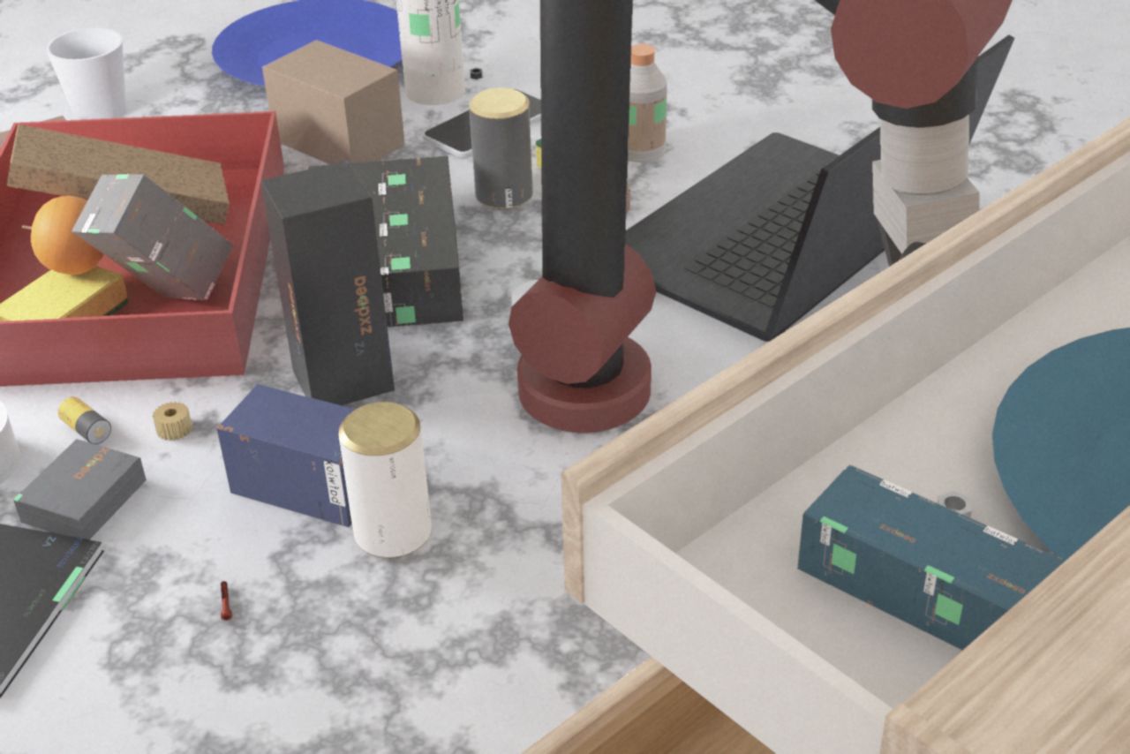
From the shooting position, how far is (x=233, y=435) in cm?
129.3

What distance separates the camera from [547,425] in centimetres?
140.0

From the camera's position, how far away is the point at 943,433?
816 millimetres

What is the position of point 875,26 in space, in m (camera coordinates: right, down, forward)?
(0.210, -0.237, 1.023)

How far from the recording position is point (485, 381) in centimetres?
146.1

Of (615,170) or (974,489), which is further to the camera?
(615,170)

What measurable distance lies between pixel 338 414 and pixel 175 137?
0.605 metres

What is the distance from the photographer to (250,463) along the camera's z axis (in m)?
1.307

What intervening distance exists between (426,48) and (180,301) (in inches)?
19.27

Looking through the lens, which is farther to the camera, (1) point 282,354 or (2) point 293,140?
(2) point 293,140

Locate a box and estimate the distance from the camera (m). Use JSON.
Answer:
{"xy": [335, 104], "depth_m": 1.730}

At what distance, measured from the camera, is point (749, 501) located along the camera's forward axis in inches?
30.58

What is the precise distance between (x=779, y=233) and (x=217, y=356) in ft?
1.992

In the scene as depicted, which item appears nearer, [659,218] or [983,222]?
[983,222]

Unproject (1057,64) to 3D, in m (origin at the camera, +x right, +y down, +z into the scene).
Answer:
(0.636, -0.404, 1.956)

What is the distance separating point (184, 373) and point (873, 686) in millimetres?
953

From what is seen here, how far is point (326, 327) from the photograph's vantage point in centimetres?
137.8

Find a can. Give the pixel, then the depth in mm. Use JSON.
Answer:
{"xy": [501, 148], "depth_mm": 1655}

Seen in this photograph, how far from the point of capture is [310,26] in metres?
2.082
